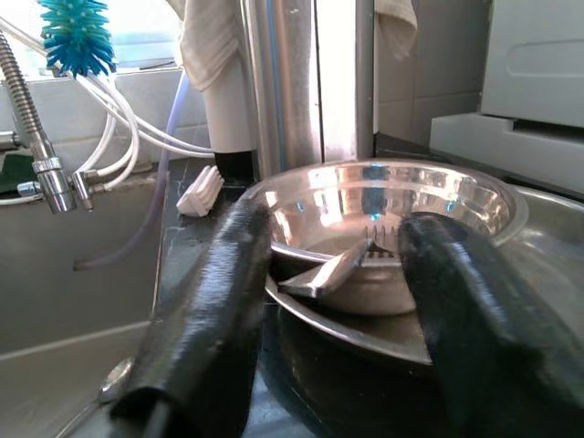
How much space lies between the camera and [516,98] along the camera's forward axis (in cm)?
41.8

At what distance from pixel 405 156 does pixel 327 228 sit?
0.876 feet

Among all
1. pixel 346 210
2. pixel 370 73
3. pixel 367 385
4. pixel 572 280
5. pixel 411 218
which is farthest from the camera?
pixel 370 73

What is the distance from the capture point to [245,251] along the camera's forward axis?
0.07 metres

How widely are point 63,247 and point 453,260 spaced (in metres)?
0.53

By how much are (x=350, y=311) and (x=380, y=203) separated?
0.09 metres

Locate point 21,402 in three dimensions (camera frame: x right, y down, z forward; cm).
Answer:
(-33.0, 23.3, 44.2)

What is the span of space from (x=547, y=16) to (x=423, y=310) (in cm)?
43.8

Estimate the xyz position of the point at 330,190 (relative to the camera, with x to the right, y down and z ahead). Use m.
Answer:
(0.027, -0.016, 0.252)

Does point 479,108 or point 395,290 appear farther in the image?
point 479,108

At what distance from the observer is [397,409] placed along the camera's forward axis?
13.8 cm

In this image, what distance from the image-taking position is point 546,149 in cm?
38.4

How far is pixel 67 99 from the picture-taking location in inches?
18.68

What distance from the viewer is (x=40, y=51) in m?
0.36

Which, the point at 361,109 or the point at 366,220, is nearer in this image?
the point at 366,220

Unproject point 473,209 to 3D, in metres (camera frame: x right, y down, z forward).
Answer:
(0.107, -0.002, 0.213)

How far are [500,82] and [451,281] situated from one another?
1.519ft

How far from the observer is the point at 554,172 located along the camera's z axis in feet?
1.24

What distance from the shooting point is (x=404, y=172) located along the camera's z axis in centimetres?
24.2

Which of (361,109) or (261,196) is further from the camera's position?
(361,109)

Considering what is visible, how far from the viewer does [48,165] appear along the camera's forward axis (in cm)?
34.5

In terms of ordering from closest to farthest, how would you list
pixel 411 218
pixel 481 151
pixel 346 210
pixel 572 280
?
1. pixel 411 218
2. pixel 572 280
3. pixel 346 210
4. pixel 481 151

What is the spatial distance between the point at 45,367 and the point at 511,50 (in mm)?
712
